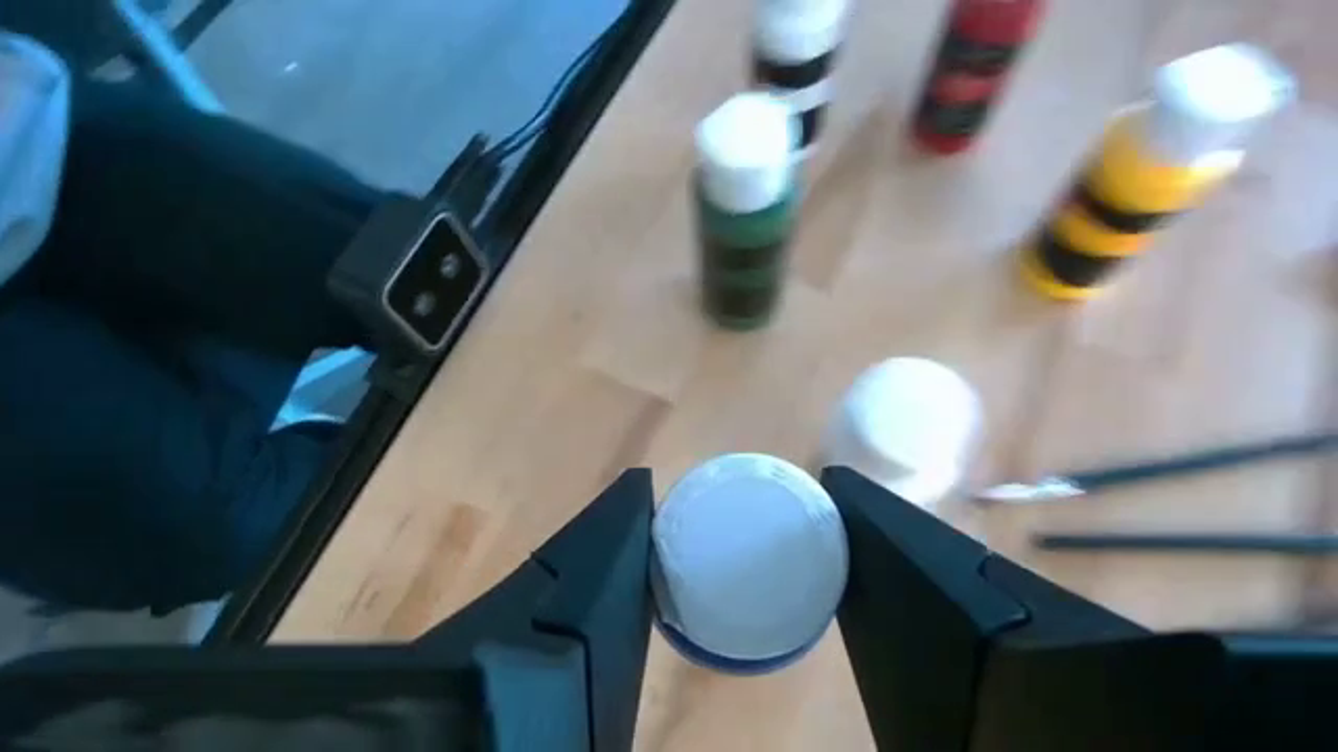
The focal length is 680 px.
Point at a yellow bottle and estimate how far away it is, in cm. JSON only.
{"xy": [1173, 145], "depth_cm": 19.6}
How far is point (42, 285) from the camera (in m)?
0.530
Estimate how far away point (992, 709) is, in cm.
5.7
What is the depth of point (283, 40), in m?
1.500
